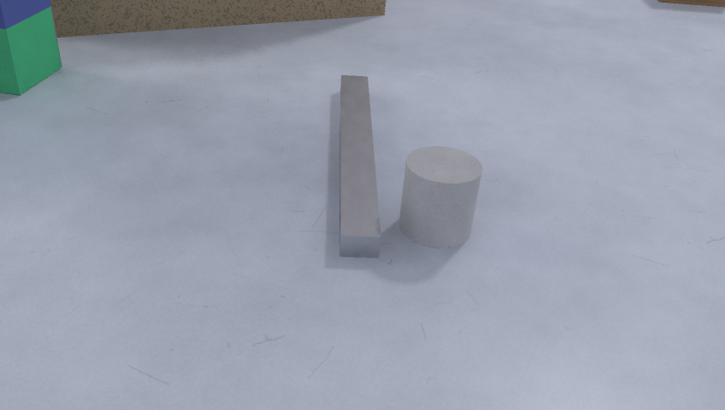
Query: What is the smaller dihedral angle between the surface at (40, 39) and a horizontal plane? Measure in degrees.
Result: 90 degrees
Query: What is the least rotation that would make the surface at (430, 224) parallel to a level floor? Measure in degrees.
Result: 90 degrees
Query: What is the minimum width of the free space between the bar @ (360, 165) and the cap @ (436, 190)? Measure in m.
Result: 0.008 meters
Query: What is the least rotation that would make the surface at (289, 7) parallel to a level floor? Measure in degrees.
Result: 90 degrees
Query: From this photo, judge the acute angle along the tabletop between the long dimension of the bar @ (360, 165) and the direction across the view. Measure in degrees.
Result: 89 degrees
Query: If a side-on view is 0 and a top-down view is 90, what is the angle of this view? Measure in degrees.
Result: 32 degrees
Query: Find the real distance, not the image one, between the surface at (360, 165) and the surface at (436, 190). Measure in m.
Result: 0.047 meters
